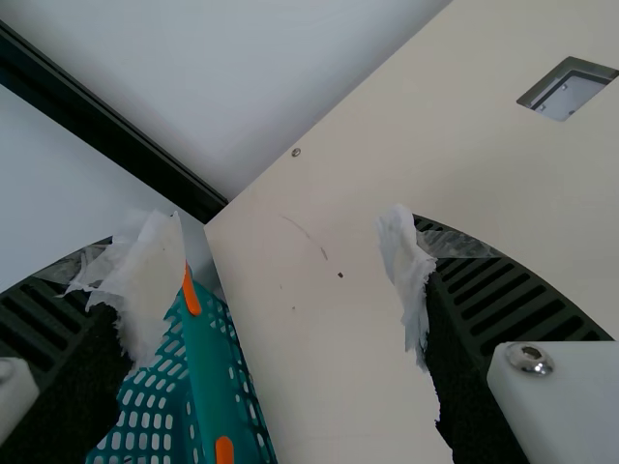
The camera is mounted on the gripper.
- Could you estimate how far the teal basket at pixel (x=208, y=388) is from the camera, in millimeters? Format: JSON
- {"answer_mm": 306}
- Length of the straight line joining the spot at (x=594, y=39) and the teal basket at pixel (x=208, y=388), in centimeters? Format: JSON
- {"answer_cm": 46.8}
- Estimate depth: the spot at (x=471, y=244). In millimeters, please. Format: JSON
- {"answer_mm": 99}
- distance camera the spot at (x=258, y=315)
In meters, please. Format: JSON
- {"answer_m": 0.405}
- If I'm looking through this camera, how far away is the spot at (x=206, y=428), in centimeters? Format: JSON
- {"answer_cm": 27.4}
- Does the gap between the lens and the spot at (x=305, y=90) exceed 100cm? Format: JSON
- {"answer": false}
